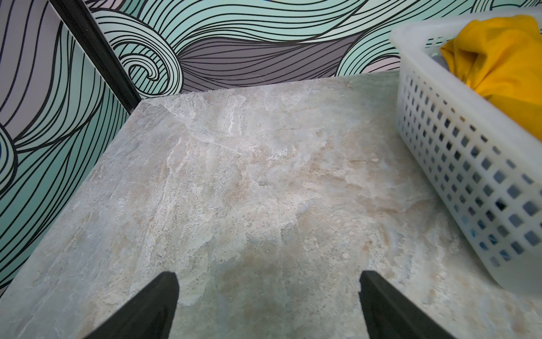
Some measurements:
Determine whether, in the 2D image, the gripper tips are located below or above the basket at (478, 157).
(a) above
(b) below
b
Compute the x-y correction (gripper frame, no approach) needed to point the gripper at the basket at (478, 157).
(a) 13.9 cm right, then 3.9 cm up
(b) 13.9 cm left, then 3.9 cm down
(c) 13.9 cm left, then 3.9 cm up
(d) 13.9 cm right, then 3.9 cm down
a
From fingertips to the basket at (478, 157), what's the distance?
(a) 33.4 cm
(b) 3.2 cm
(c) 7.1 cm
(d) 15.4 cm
d
